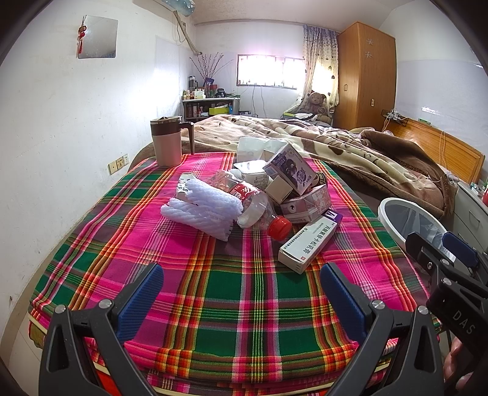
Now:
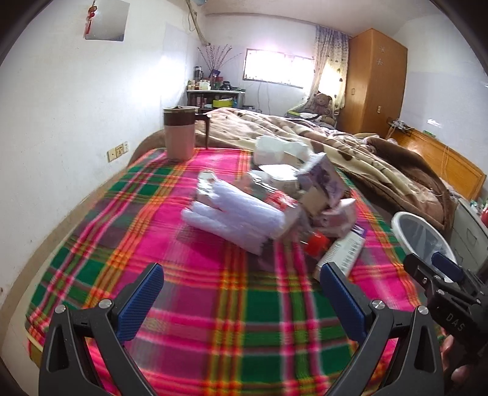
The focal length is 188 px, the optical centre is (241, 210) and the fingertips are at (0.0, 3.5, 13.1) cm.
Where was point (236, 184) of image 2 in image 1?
[210, 181]
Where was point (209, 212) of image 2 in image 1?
[182, 205]
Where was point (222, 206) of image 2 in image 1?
[194, 200]
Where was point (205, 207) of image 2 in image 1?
[179, 202]
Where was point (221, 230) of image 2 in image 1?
[192, 221]
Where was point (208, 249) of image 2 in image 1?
[182, 238]
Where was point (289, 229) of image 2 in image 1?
[257, 218]
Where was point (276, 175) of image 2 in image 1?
[247, 170]
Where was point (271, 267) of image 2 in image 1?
[237, 251]
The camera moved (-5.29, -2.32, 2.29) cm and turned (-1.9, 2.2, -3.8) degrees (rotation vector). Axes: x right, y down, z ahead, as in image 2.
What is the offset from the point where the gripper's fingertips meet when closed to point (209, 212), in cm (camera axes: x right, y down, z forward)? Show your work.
Match in image 1: (182, 205)
Lens distortion: too large to triangulate
Estimated depth ≈ 23.6 cm
Right of the camera = (x − centre x) × depth ÷ focal length = (209 − 241) × 23.6 ÷ 188 = -4.0 cm
Down from the camera = (y − centre y) × depth ÷ focal length = (212 − 210) × 23.6 ÷ 188 = 0.3 cm
From the fingertips = (right, down, depth) − fingertips = (-4.0, 0.3, 23.6) − (0.0, 3.5, 13.1) = (-4.0, -3.2, 10.5) cm
If I closed now, would that point be between the fingertips? no
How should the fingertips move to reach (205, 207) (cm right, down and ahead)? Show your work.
Match in image 1: (179, 202)
Lens distortion: too large to triangulate
Estimated depth ≈ 24.1 cm
Right of the camera = (x − centre x) × depth ÷ focal length = (205 − 241) × 24.1 ÷ 188 = -4.6 cm
Down from the camera = (y − centre y) × depth ÷ focal length = (207 − 210) × 24.1 ÷ 188 = -0.4 cm
From the fingertips = (right, down, depth) − fingertips = (-4.6, -0.4, 24.1) − (0.0, 3.5, 13.1) = (-4.6, -3.9, 11.0) cm
If I closed now, would that point be between the fingertips? no
